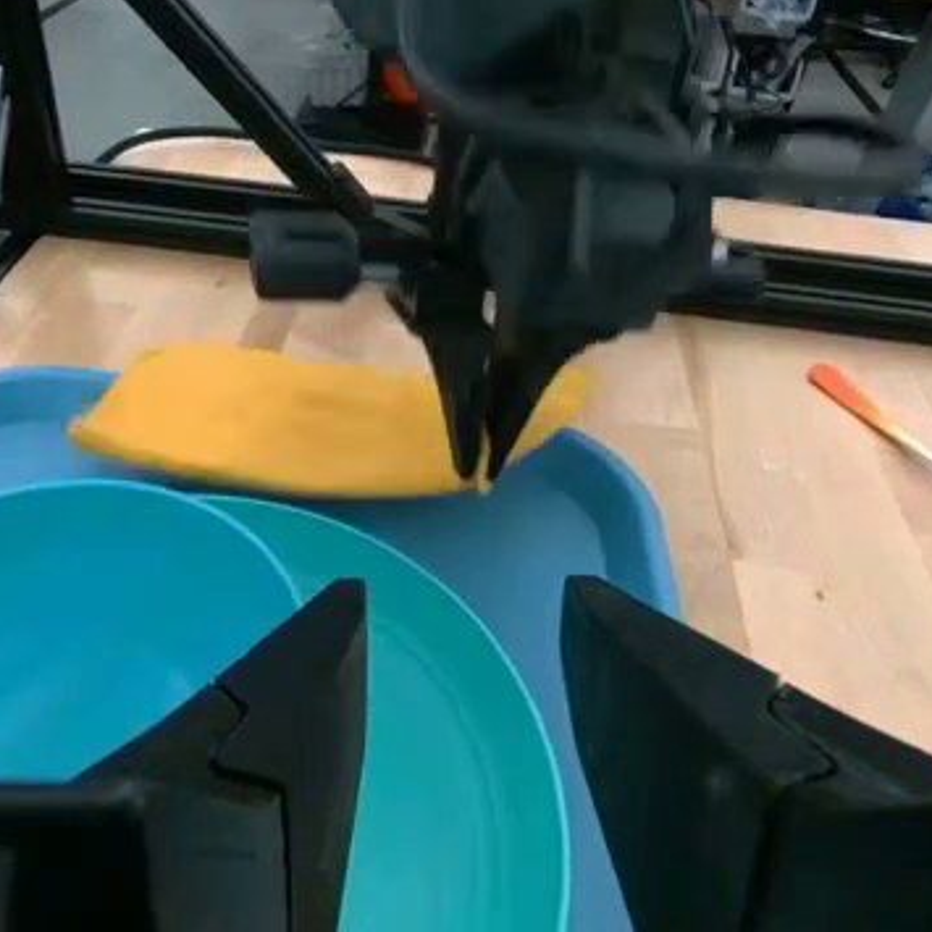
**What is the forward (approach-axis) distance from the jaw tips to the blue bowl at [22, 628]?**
14.5 cm

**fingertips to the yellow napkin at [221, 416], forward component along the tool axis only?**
27.1 cm

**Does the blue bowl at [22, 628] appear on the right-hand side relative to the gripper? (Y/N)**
N

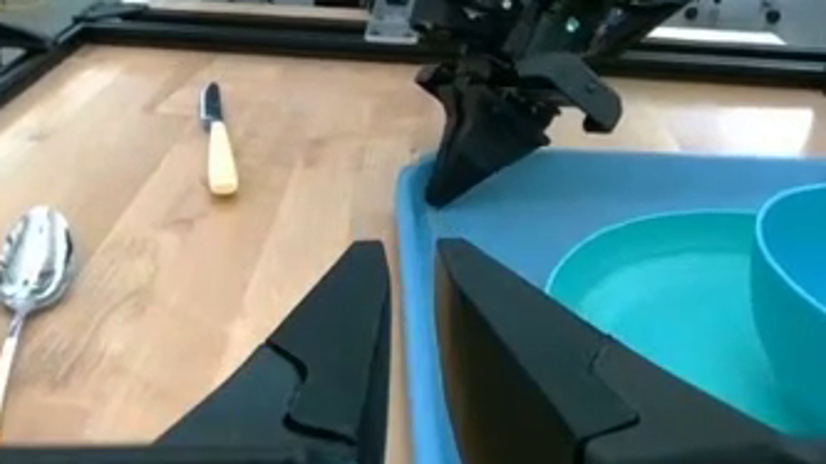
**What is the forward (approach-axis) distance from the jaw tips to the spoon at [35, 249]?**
28.0 cm

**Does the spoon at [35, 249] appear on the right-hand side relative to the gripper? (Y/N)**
N

